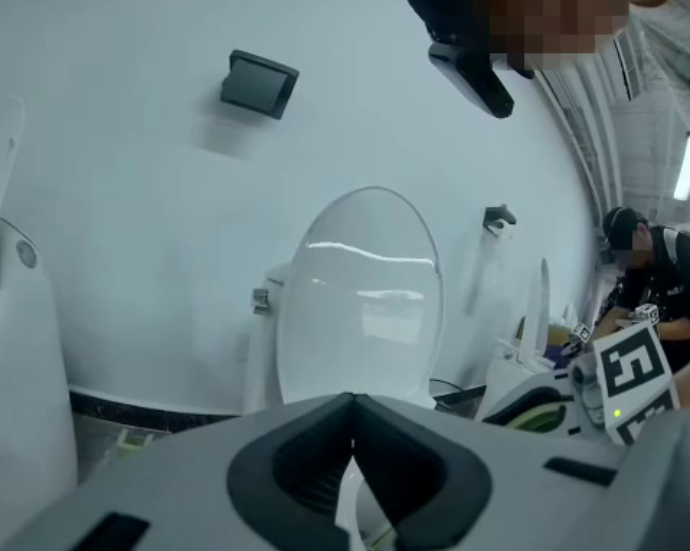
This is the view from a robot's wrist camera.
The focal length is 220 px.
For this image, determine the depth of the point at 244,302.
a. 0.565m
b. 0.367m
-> a. 0.565m
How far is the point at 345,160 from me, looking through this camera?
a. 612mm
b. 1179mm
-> a. 612mm
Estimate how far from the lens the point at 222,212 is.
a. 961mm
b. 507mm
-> b. 507mm
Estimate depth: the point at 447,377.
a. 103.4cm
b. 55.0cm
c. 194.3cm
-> a. 103.4cm
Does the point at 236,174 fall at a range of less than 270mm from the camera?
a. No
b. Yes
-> a. No
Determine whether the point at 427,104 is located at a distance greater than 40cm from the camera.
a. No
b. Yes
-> b. Yes
